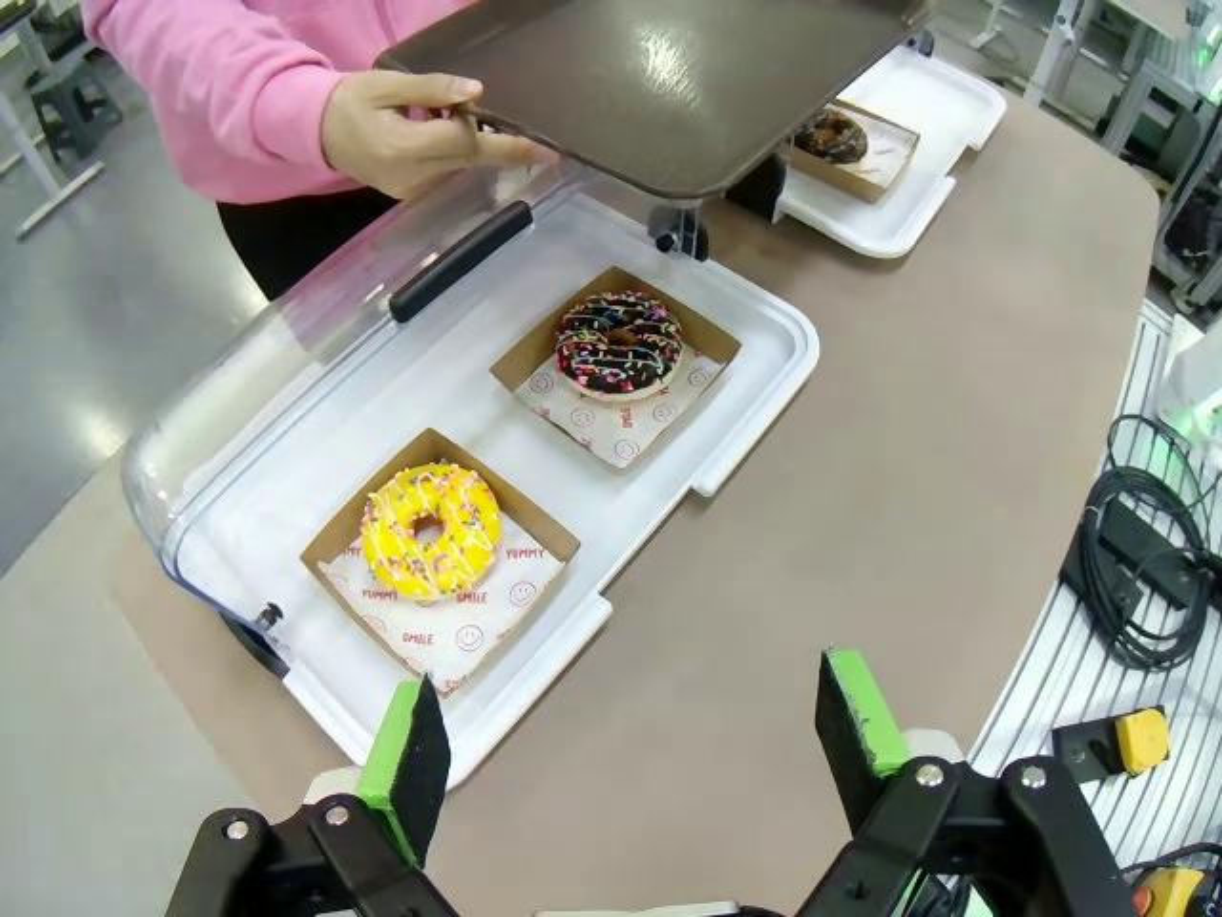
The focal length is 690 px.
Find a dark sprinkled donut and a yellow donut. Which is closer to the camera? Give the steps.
Dark sprinkled donut: pixel (833, 138), depth ≈ 64.2 cm
Yellow donut: pixel (447, 495), depth ≈ 44.4 cm
Compare the depths: 44.4 < 64.2
Closer: yellow donut
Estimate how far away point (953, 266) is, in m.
0.60
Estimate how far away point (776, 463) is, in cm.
49.7
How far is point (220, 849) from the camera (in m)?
0.08
